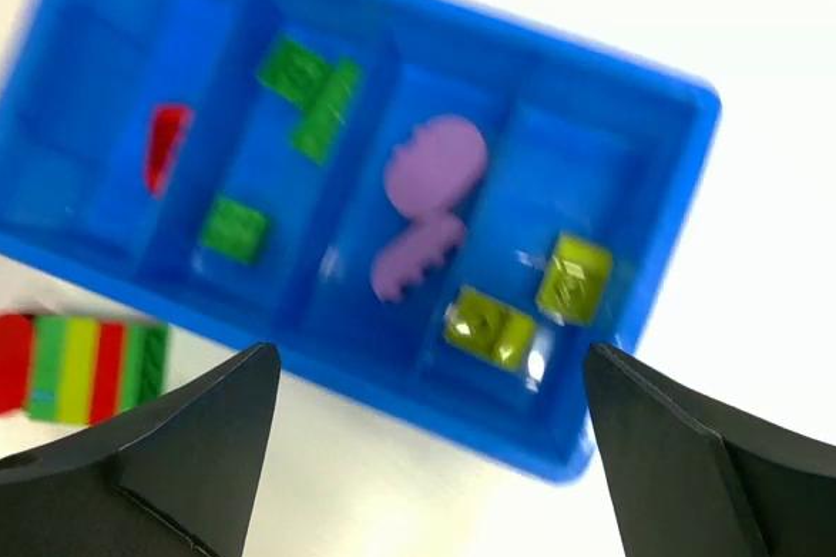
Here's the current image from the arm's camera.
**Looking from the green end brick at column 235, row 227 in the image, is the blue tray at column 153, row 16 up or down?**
Up.

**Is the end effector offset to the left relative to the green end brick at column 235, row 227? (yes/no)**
No.

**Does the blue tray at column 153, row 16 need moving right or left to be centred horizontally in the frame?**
Right.

